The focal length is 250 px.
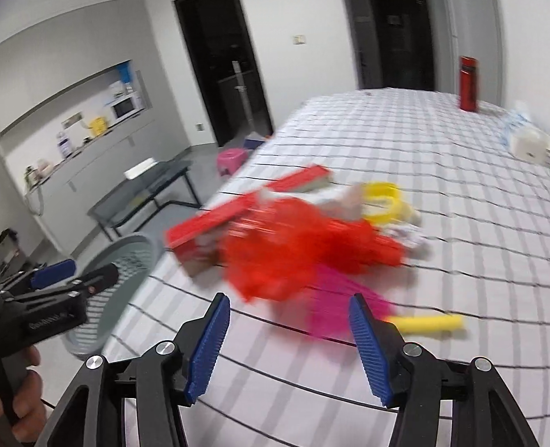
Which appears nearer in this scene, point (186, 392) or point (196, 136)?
point (186, 392)

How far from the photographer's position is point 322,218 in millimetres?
206

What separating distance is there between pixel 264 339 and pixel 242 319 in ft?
0.106

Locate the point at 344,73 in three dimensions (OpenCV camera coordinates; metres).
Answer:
(0.586, -1.326, 1.880)

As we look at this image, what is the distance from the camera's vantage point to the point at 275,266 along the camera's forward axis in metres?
0.182

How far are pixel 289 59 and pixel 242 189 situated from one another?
2128 millimetres

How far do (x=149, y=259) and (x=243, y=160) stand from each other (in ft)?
5.854

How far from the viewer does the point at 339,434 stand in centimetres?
12.7

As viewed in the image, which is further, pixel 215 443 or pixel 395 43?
pixel 395 43

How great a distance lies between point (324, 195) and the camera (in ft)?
0.790

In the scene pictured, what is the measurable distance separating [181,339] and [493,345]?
0.231 metres

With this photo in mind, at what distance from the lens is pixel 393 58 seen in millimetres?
2532

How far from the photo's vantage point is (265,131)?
2690 millimetres

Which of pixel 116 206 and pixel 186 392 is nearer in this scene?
pixel 186 392

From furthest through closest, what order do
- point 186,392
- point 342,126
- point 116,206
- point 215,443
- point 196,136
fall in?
point 196,136
point 116,206
point 342,126
point 215,443
point 186,392

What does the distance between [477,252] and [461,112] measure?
622mm

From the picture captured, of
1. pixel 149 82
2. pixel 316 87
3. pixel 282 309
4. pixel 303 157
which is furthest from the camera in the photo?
pixel 149 82

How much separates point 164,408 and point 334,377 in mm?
153

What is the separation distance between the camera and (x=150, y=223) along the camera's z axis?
1.946 metres

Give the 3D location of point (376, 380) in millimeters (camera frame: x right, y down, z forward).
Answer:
(33, 52, 67)

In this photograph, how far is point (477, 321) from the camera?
6.13 inches

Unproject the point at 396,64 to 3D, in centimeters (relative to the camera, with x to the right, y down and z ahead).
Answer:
(156.0, -214.4, 257.9)

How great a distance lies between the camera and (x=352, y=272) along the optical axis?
0.747 feet
